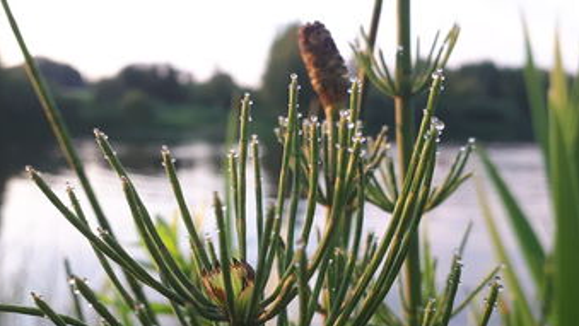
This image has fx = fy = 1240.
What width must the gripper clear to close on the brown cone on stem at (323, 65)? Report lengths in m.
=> Just about 0.009 meters.
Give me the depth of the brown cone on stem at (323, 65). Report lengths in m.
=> Depth: 0.296 meters.
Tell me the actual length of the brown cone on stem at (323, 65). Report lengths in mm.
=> My estimate is 21 millimeters.
